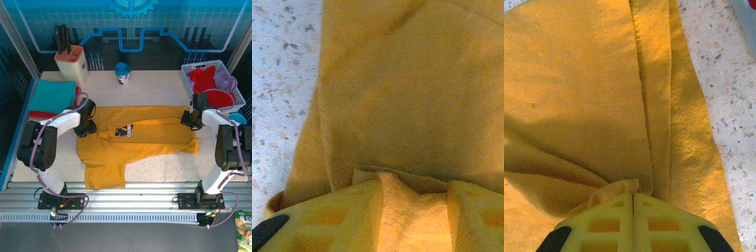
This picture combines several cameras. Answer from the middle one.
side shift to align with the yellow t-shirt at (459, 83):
Right: 1.7 centimeters.
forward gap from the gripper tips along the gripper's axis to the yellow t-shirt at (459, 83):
1.5 centimeters.
